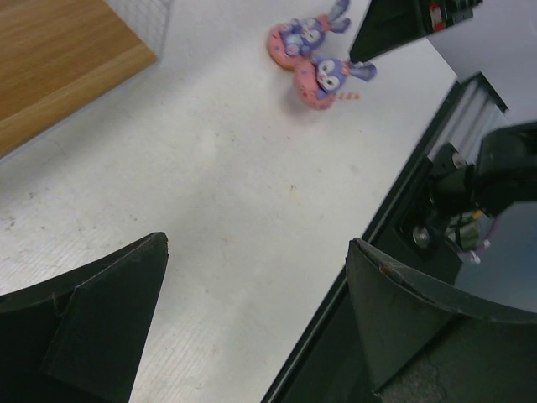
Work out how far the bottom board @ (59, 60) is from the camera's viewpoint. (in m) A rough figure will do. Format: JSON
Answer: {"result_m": 0.29}
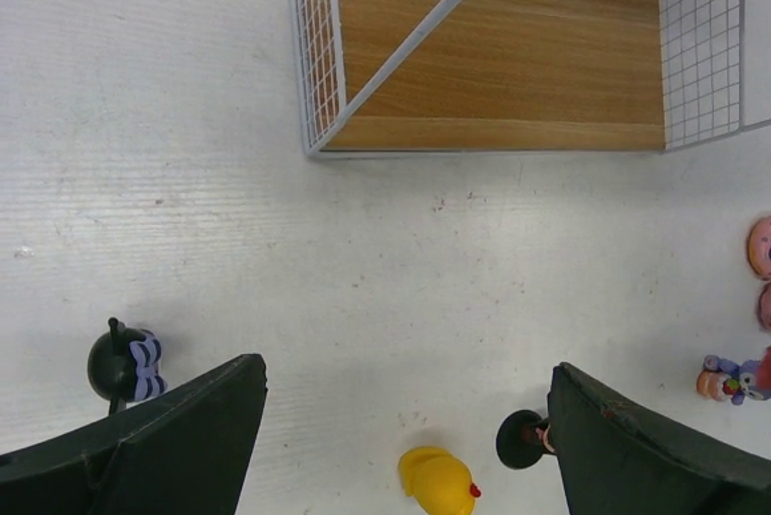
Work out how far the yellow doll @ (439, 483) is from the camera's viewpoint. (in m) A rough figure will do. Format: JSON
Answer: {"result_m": 0.33}
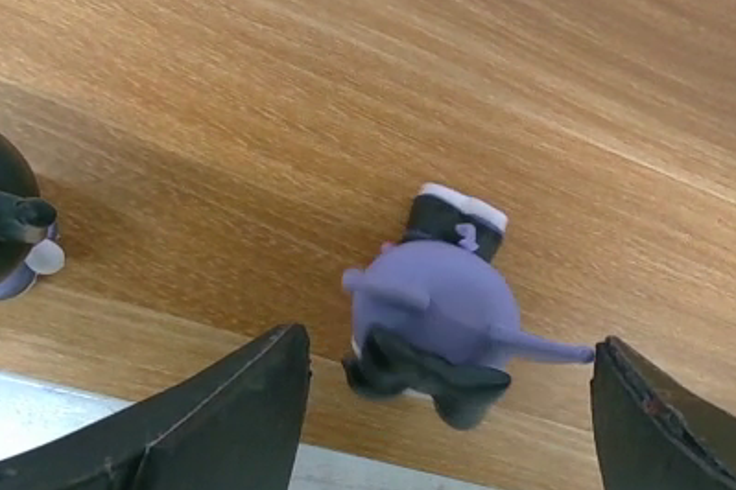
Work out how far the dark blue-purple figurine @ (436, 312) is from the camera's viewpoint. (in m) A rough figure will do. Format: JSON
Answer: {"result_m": 0.14}
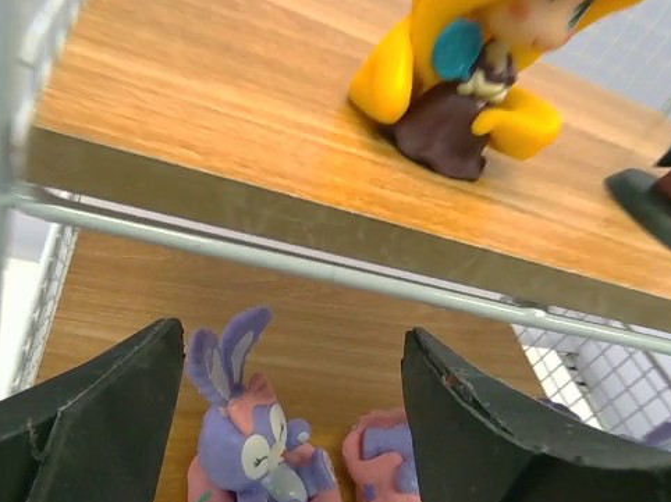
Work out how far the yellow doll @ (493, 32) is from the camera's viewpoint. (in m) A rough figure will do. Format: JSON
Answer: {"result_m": 0.09}
